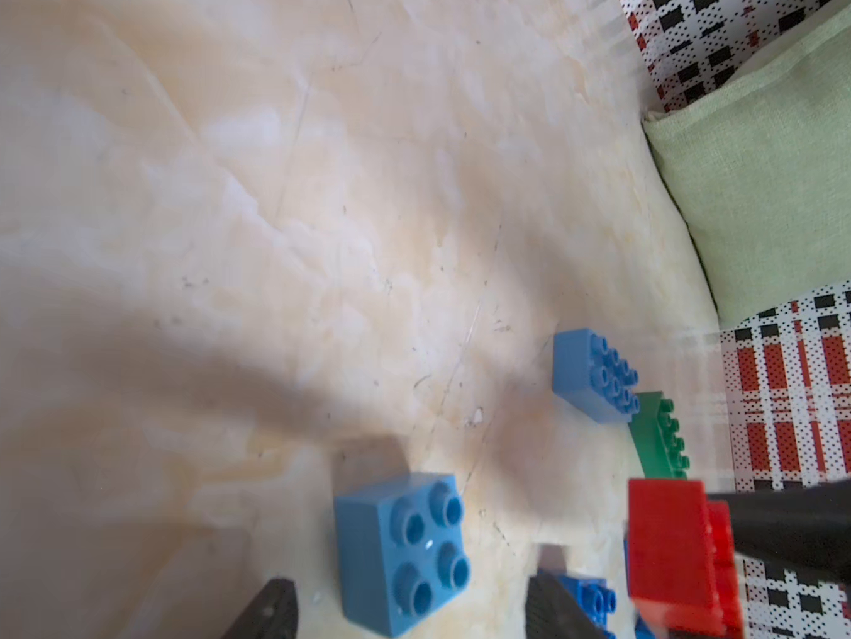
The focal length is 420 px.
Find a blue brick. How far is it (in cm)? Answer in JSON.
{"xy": [405, 565], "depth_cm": 11.1}
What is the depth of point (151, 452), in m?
0.09
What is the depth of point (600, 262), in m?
0.30
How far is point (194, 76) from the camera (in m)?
0.10
